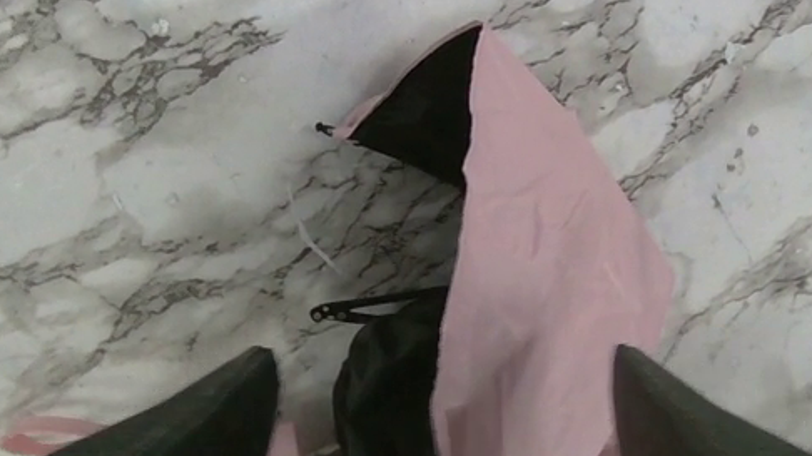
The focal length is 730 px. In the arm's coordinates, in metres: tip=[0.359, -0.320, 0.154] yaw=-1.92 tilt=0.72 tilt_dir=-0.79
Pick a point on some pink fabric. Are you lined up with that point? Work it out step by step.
Pink fabric: pixel (562, 281)
Going straight down, the gripper lands at: (329, 239)
Gap right in the image ≈ 0.057 m
Gap up in the image ≈ -0.003 m
Image right, in the arm's axes = (cos(yaw), sin(yaw)) = (cos(-1.92), sin(-1.92)) = (-0.342, -0.940)
Image up, in the arm's axes = (-sin(yaw), cos(yaw)) = (0.940, -0.342)
Move = gap right × image right + gap up × image up = 0.057 × (-0.342, -0.940) + (-0.003) × (0.940, -0.342) = (-0.022, -0.053) m
Target = tip + move = (0.359, -0.320) + (-0.022, -0.053) = (0.337, -0.373) m
Length of the move = √((-0.022)² + (-0.053)²) = 0.057 m
Lined up (within 0.02 m)? 0.057 ≥ 0.02, so no
